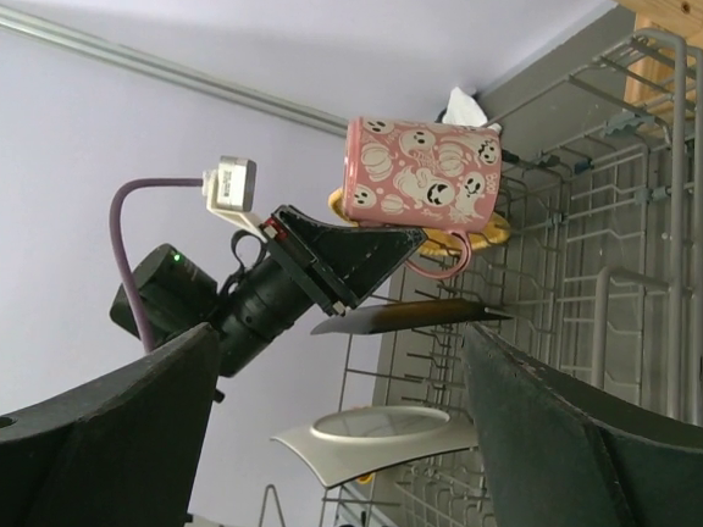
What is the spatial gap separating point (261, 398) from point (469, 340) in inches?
33.95

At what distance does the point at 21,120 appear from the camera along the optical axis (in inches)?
33.31

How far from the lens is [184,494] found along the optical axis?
11.7 centimetres

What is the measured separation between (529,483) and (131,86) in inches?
40.10

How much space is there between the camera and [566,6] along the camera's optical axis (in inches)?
24.42

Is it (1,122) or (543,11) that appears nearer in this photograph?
(543,11)

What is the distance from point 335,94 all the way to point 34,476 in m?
0.95

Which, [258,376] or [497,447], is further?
[258,376]

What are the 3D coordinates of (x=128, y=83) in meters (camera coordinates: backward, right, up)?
(-0.915, -0.428, 0.346)

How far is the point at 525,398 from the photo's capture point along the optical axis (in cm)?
9.6

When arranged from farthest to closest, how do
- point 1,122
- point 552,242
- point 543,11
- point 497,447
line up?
1. point 1,122
2. point 543,11
3. point 552,242
4. point 497,447

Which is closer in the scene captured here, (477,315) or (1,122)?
(477,315)

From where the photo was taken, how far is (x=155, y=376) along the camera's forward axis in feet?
0.32

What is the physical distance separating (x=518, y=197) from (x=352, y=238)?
31.1 centimetres

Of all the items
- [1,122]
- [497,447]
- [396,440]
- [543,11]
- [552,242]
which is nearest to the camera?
[497,447]

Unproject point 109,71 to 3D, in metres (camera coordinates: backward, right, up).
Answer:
(-0.906, -0.462, 0.366)

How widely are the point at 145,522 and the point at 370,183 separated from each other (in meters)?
0.30

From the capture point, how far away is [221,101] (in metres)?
0.97

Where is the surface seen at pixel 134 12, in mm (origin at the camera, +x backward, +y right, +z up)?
(-804, -366, 424)

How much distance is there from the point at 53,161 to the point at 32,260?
18.2 cm

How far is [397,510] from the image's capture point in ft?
2.46

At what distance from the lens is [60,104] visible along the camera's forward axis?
0.87 m

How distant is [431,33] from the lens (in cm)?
71.9
